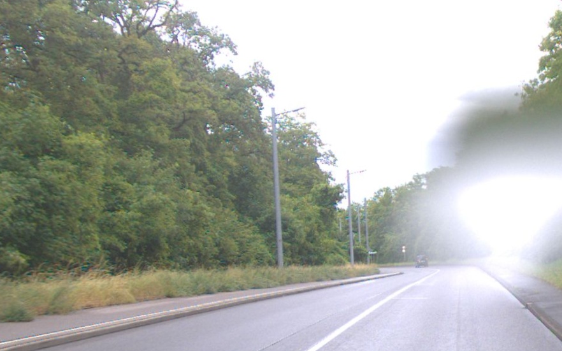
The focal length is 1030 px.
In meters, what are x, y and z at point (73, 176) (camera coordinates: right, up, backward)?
(-6.14, -0.07, -31.93)

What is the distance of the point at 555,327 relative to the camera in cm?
1695

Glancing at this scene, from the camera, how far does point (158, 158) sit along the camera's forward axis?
175 feet

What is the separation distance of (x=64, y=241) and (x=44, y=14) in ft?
33.5

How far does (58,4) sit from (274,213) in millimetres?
30531

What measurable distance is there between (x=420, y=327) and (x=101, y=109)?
29.7 m

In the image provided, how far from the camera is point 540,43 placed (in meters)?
62.6

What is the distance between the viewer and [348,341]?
15.9 m

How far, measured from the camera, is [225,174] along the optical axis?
67815mm

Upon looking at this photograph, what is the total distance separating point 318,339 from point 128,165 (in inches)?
1095

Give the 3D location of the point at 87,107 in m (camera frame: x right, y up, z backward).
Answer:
(-7.29, 2.45, -40.81)

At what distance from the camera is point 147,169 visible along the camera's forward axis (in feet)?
141

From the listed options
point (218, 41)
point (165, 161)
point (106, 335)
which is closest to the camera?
point (106, 335)

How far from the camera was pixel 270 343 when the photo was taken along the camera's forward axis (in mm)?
15982

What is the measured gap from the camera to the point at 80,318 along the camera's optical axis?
21.0m

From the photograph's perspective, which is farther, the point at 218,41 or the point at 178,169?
the point at 218,41

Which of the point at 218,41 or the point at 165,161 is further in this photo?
the point at 218,41

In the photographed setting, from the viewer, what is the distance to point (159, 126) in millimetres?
55124

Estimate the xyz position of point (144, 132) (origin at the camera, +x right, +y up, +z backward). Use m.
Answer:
(-6.56, 1.95, -51.48)

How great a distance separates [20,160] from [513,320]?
52.9 ft

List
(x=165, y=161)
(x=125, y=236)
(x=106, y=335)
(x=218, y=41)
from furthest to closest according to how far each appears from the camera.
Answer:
(x=218, y=41) → (x=165, y=161) → (x=125, y=236) → (x=106, y=335)

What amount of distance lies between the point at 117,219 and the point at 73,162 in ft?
23.6
